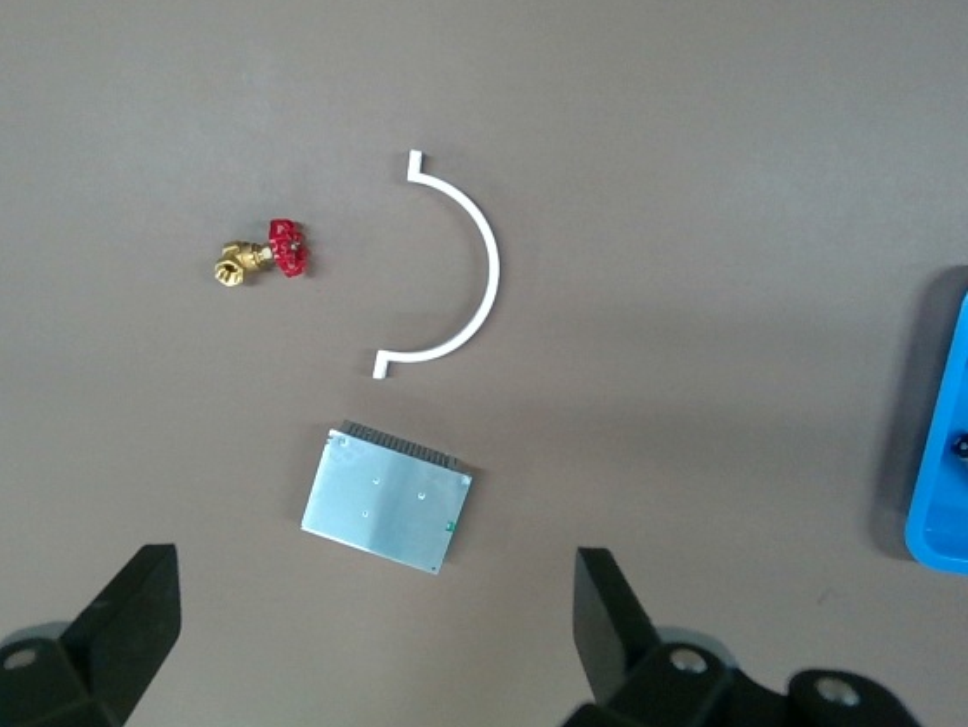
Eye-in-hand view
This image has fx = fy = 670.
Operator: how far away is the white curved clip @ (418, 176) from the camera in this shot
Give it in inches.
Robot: 22.2 inches
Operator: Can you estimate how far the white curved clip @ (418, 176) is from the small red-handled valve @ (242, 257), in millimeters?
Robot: 167 millimeters
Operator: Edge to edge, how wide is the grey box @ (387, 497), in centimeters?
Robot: 12.9 centimeters
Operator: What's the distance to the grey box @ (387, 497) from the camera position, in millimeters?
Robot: 590 millimeters
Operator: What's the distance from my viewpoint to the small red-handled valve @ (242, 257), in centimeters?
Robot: 58.0 centimeters
